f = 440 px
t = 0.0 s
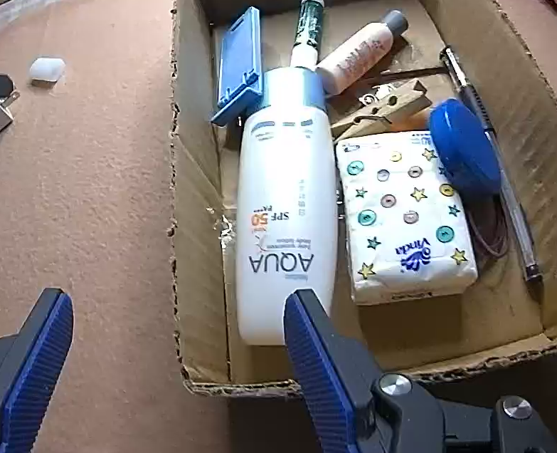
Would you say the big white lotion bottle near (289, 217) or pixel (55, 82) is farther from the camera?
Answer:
Pixel (55, 82)
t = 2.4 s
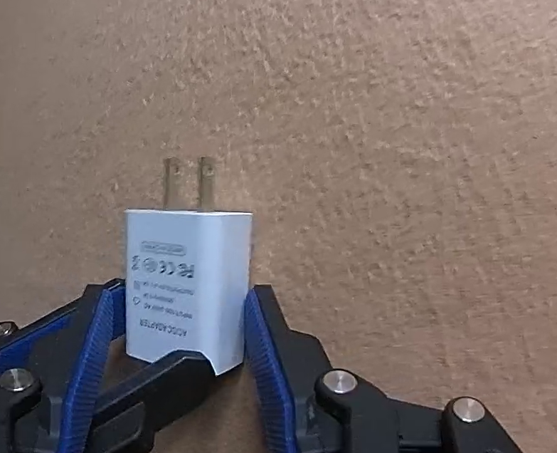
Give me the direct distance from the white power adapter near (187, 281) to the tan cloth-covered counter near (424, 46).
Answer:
Roughly 9.3 cm
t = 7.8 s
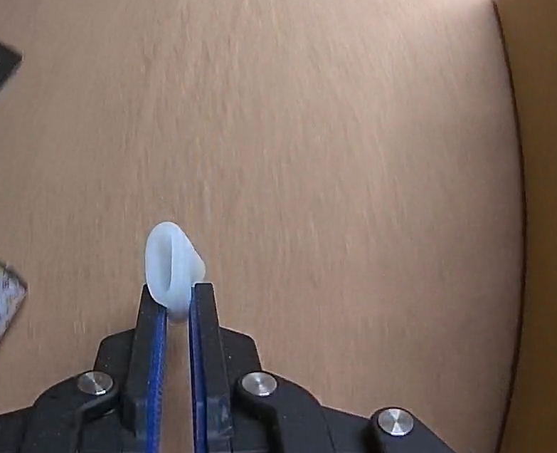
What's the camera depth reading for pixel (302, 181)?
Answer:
Roughly 15.9 cm
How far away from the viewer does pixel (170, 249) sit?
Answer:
Roughly 11.3 cm
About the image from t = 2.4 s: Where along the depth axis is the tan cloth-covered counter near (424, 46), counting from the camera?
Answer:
Roughly 11.4 cm
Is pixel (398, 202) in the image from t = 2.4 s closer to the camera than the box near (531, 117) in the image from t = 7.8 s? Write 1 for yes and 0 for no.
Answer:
1
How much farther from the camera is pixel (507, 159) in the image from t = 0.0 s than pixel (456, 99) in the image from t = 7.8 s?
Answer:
4.8 cm
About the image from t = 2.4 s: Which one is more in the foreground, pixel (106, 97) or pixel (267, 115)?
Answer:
Pixel (267, 115)
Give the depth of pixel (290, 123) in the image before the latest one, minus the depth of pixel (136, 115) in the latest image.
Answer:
-4.4 cm
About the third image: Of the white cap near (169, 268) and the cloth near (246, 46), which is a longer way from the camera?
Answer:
The cloth
